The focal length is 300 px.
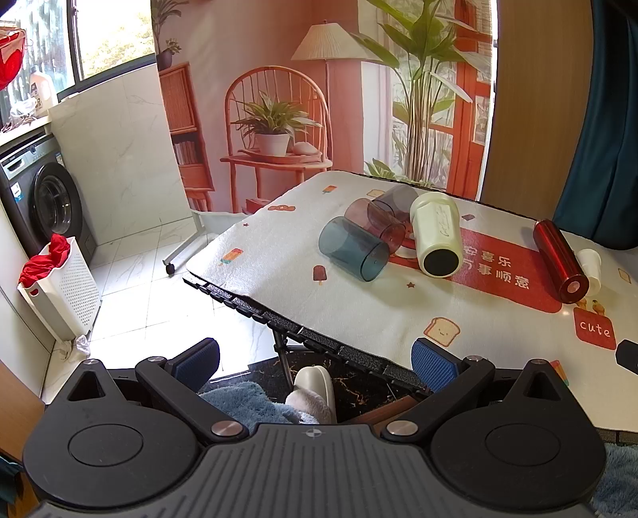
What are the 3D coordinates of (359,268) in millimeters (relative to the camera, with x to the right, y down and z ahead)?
(55, -3, 397)

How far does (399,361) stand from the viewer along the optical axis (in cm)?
31.9

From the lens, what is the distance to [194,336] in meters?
0.974

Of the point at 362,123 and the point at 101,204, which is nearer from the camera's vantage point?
the point at 362,123

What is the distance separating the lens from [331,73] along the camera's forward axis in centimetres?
73.4

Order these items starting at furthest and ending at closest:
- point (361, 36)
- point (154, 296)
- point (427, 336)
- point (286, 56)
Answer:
point (154, 296), point (286, 56), point (361, 36), point (427, 336)

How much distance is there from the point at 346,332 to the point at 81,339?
1.152 m

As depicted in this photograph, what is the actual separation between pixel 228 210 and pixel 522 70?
1.194 m

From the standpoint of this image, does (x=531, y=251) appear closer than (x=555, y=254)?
No

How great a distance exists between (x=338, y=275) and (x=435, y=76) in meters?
0.643

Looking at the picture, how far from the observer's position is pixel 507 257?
0.455 metres

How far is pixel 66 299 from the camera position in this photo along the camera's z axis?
2.773 ft

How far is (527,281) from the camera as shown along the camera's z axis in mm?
400

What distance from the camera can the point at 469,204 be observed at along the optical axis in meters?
0.609

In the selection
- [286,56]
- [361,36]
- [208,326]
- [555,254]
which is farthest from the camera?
[208,326]

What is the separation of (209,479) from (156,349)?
3.527 feet

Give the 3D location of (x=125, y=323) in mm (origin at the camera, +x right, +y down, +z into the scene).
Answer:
(-797, 220, 1022)

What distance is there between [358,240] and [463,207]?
1.138 ft

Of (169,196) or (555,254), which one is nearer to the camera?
(555,254)

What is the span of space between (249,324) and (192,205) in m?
0.659

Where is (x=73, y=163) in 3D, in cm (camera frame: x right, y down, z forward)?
(-143.7, -62.5, 121.0)

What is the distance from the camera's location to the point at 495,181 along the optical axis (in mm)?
723

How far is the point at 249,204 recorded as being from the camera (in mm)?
1174
